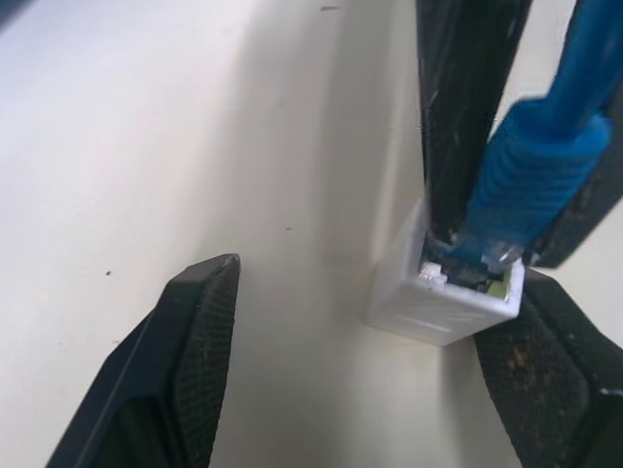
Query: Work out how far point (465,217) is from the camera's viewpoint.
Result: 6.2 cm
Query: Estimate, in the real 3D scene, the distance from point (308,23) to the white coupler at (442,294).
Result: 12.0 cm
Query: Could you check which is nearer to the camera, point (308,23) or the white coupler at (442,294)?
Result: The white coupler at (442,294)
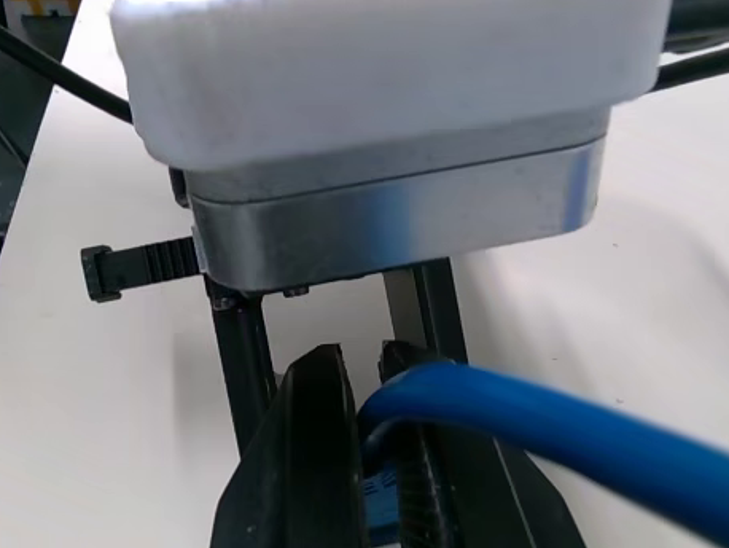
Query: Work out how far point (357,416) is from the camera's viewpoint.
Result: 8.0 cm
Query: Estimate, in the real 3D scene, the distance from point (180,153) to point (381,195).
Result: 2.3 cm
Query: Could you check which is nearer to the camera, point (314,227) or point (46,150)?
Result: Point (314,227)
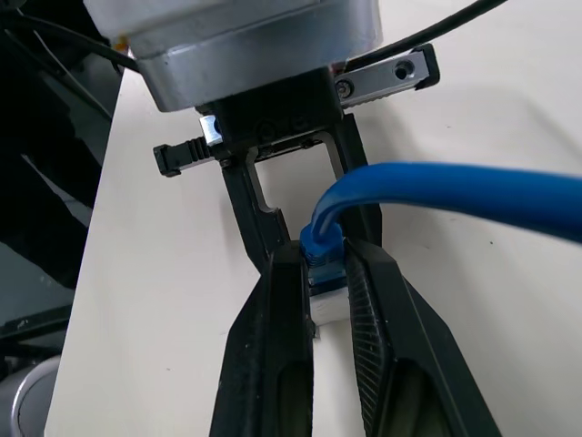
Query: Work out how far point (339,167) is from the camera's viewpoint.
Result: 12.0 cm
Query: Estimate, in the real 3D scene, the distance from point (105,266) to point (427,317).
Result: 16.7 cm
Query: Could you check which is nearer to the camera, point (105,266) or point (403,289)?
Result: Point (403,289)
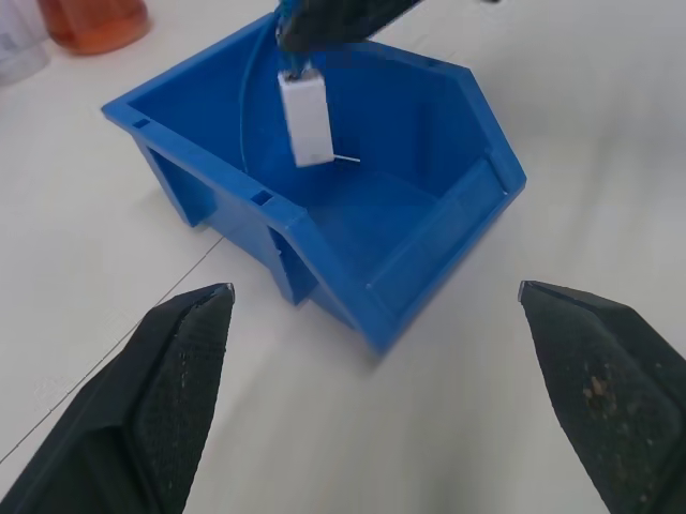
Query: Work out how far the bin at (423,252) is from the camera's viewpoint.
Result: 18.2 cm
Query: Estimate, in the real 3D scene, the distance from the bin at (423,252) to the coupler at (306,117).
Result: 7.9 cm
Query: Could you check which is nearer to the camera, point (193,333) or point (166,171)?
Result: Point (193,333)
